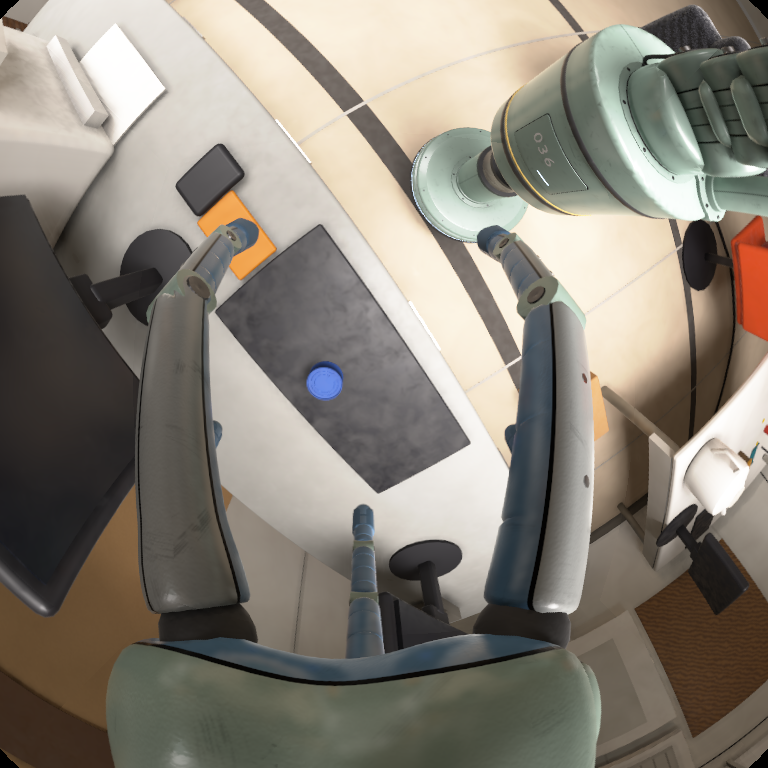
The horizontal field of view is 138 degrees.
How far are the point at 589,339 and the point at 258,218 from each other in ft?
5.49

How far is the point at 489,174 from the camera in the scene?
68.7cm

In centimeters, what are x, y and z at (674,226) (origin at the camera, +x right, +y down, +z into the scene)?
(175.1, -94.9, 118.4)

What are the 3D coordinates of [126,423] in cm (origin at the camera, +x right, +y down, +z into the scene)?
(-32.8, 5.0, 31.2)

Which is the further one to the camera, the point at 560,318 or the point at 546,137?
the point at 546,137

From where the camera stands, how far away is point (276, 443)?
740 millimetres

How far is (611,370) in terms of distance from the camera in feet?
5.19

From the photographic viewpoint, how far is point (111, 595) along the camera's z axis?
572 mm

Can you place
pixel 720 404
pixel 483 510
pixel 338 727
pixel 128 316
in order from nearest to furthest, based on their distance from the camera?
pixel 338 727 < pixel 128 316 < pixel 483 510 < pixel 720 404

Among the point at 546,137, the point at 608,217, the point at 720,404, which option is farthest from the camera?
the point at 720,404

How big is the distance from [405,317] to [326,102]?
44.31 inches

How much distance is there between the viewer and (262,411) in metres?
0.70

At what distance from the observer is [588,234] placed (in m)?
1.24

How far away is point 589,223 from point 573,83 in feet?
4.43

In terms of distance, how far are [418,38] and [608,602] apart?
3847 mm

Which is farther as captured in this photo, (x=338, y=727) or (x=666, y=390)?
(x=666, y=390)

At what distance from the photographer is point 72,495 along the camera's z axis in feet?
0.65

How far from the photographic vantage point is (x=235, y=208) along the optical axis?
0.49 m

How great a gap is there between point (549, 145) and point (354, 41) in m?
1.30

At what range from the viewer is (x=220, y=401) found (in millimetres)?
682

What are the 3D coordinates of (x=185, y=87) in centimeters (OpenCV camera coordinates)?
(-41.3, -61.7, 36.2)

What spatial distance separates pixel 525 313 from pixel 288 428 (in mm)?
712

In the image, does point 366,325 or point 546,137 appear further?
point 366,325
